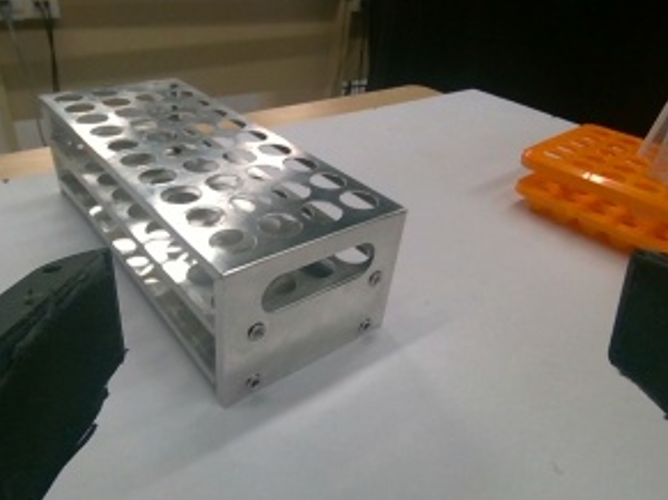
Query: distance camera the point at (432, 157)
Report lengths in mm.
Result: It's about 495 mm away.
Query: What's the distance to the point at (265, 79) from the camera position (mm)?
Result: 1834 mm.
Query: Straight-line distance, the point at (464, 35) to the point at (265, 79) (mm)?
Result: Looks like 732 mm.
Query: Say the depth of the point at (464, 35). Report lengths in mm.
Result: I'd estimate 1468 mm.
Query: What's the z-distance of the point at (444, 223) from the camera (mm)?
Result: Estimated at 385 mm.
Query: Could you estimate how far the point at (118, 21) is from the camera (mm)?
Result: Estimated at 1437 mm.
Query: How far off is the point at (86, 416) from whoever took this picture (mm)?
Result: Maybe 75 mm.
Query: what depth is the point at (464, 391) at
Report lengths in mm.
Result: I'd estimate 245 mm.
